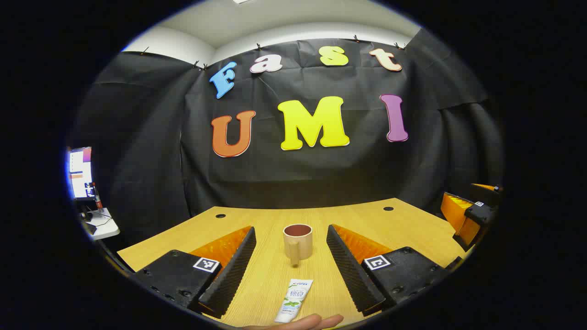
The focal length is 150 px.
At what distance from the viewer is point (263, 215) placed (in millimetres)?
614

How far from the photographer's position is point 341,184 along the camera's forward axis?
68.6cm

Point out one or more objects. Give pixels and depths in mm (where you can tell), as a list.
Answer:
- toothpaste (294, 299)
- pale wooden desk (403, 229): 349 mm
- lit monitor (80, 173)
- cup (297, 242): 287 mm

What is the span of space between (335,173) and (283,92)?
1.831 feet

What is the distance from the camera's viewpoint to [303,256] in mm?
303

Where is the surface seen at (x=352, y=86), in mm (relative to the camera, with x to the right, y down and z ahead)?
(347, -526, 659)

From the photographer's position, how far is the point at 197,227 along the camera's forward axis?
17.80 inches

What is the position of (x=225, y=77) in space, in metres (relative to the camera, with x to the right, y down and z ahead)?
(-0.457, -0.710, 0.750)

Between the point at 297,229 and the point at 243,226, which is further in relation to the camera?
the point at 243,226

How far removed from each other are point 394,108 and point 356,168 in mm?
460

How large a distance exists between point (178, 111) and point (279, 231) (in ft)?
3.333

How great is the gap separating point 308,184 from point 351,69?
0.850 metres

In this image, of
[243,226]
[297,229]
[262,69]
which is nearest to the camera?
[297,229]

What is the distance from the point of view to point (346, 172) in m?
0.673

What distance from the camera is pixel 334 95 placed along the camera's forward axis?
66.6 cm

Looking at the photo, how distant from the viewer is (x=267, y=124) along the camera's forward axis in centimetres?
72.7

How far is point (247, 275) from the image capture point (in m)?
0.239

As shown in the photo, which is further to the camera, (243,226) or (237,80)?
(237,80)
